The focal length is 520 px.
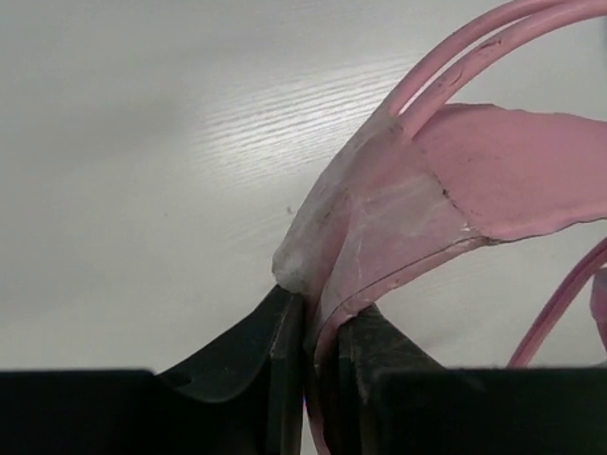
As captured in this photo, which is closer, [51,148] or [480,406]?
[480,406]

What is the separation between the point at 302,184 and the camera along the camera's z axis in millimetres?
374

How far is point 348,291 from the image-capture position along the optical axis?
0.345 ft

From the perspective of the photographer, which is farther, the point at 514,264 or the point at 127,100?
the point at 514,264

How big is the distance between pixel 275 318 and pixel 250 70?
30.6 centimetres

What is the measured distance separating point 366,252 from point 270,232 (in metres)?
0.261

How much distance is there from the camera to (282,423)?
0.252 ft

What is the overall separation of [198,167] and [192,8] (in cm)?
11.7

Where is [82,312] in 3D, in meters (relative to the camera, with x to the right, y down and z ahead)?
(-0.139, 0.054, 0.338)

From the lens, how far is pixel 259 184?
369 mm

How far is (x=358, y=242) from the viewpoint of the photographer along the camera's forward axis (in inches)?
4.30

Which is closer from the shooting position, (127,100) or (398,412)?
(398,412)

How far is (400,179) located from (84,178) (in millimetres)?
288

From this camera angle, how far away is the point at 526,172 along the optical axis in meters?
0.111

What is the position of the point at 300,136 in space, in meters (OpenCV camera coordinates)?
(-0.001, -0.066, 0.379)

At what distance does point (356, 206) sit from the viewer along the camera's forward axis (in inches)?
4.51

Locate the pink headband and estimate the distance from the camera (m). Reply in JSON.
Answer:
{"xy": [540, 171], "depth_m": 0.111}

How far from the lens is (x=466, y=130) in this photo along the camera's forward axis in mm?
120
